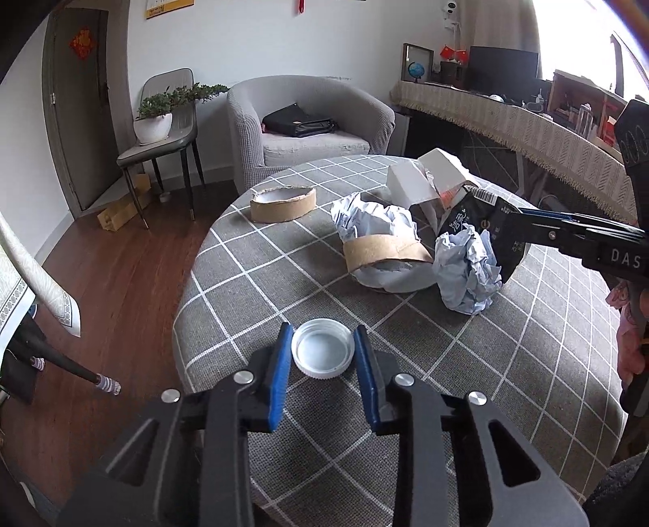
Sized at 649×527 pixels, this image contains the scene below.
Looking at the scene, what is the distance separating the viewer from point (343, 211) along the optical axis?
0.562 ft

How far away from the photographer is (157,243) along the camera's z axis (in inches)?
40.09

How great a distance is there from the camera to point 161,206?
128.3cm

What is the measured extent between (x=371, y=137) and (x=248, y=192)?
954mm

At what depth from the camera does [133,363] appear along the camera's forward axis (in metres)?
0.581

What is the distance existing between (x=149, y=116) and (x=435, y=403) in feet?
4.365

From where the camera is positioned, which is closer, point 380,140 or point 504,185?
point 380,140

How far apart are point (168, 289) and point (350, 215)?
89.0 cm

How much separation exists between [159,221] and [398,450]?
1.466 m

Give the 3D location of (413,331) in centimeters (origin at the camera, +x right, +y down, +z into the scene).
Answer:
(5.2, 3.6, 13.4)

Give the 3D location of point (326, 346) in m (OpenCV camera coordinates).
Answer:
(0.002, 0.039, 0.120)

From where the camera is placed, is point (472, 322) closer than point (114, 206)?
Yes

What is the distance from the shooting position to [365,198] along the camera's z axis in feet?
0.821

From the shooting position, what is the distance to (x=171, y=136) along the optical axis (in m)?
0.966

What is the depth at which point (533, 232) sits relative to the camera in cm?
11.8

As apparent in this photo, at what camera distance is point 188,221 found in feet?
3.759

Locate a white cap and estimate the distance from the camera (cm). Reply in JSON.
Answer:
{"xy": [323, 354], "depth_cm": 11.7}

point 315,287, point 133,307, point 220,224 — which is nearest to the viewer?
point 315,287
